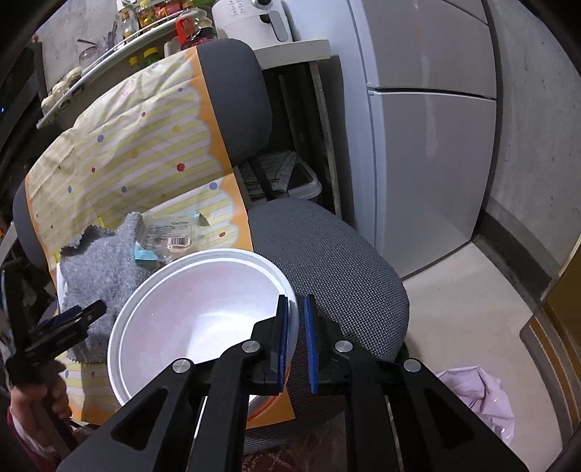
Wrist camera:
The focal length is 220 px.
Between the striped cloth at 138,153 and the chair at 327,261, how far is it?
(A) 15 inches
(B) 22 inches
A

Distance of the white foam bowl at 193,316 from the lens?
(A) 3 inches
(B) 7 inches
B

depth from camera for pixel 397,320
(A) 14 inches
(B) 7 inches
B

Distance from camera to pixel 439,232 minus distance to the striped cloth at 138,153: what is it?
(A) 12 inches
(B) 6 inches
(C) 26 inches
(D) 55 inches
A

Would you say pixel 383,79 lies more than 24 inches from where the camera is?
(A) No
(B) Yes
A

